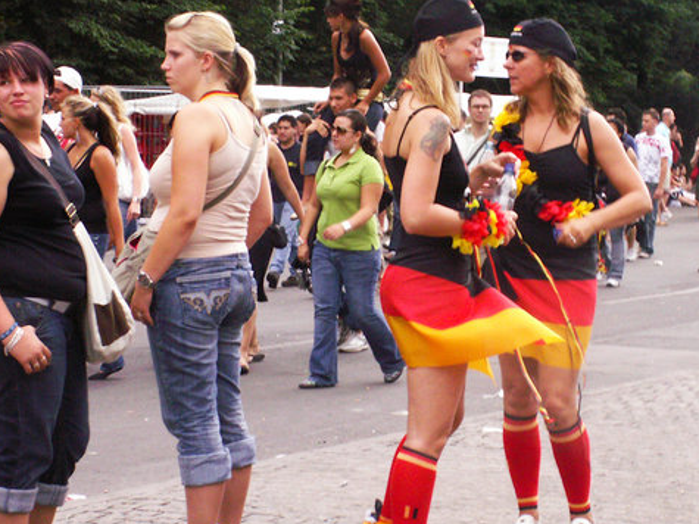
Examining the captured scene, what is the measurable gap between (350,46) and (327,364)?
212cm

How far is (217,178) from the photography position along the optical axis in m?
4.83

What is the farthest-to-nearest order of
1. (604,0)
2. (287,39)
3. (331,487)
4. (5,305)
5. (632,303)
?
1. (604,0)
2. (287,39)
3. (632,303)
4. (331,487)
5. (5,305)

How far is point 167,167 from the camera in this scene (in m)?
4.80

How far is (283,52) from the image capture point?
115ft

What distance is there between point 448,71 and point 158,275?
114 centimetres

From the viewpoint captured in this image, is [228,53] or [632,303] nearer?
[228,53]

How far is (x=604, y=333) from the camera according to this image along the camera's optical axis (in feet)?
40.2

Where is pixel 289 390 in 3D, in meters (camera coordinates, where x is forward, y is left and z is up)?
(9.32, 0.38, -0.81)

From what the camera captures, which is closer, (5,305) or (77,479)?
(5,305)

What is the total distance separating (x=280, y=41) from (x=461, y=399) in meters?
30.4

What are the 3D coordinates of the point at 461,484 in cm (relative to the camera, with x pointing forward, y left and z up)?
(634, -48, -95)

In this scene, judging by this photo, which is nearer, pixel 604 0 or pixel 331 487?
pixel 331 487

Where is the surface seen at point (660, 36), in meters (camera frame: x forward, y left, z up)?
(45.72, -9.42, 6.85)

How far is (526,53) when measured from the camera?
5.27 metres

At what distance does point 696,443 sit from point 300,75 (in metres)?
32.0

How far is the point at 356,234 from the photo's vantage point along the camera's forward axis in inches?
374

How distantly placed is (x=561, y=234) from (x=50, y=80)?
5.90ft

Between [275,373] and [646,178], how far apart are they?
1245 cm

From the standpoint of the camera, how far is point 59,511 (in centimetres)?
589

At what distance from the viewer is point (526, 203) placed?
5.30 m

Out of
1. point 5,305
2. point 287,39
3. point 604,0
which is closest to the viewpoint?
point 5,305

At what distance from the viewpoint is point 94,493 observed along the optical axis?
6.39 m
